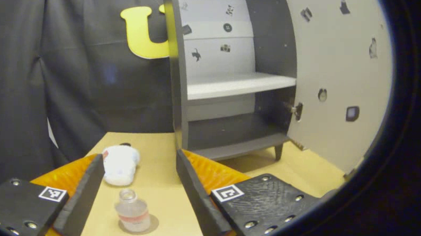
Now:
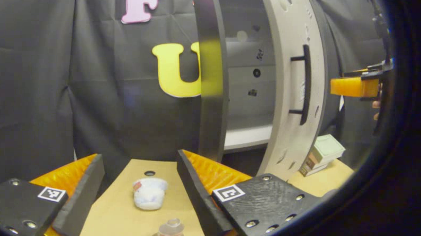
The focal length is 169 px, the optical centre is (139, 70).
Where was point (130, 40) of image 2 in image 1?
[99, 7]
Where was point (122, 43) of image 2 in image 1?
[91, 11]
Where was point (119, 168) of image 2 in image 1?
[93, 140]
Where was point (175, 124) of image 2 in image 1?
[147, 88]
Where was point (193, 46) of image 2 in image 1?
[160, 8]
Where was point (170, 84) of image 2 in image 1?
[139, 46]
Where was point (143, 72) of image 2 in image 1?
[112, 36]
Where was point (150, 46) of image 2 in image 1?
[118, 10]
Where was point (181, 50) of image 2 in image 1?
[149, 13]
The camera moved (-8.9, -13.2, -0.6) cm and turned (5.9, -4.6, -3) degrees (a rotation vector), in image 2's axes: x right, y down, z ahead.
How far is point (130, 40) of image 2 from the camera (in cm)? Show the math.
Match in image 1: (99, 7)
Lens distortion: too large to triangulate
Depth by eye ≈ 95.1 cm
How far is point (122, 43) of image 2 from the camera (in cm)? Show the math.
Match in image 1: (91, 11)
Lens distortion: too large to triangulate
Depth by eye ≈ 95.8 cm
